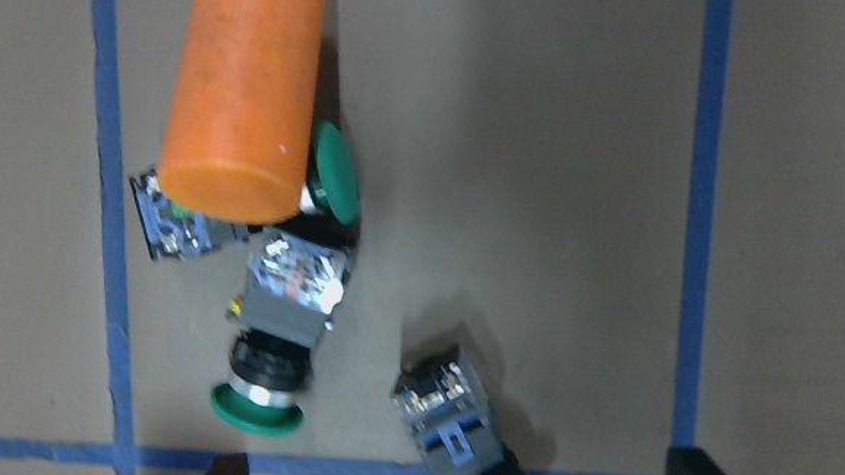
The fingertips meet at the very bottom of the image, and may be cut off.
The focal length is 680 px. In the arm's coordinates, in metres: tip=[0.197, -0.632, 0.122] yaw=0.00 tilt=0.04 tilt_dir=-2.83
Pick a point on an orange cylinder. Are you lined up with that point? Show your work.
Orange cylinder: pixel (237, 138)
Spot straight below the gripper: (443, 321)
Error right in the picture ≈ -0.062 m
Error up in the picture ≈ 0.078 m
Picture right, in the arm's axes = (cos(yaw), sin(yaw)) = (cos(0.00), sin(0.00)) = (1.000, 0.000)
Picture up, in the arm's axes = (-sin(yaw), cos(yaw)) = (0.000, 1.000)
Move = error right × picture right + error up × picture up = -0.062 × (1.000, 0.000) + 0.078 × (0.000, 1.000) = (-0.062, 0.078) m
Target = tip + move = (0.197, -0.632) + (-0.062, 0.078) = (0.135, -0.554) m
Distance to move = √((-0.062)² + 0.078²) = 0.100 m
Lined up (within 0.02 m)? 0.100 ≥ 0.02, so no
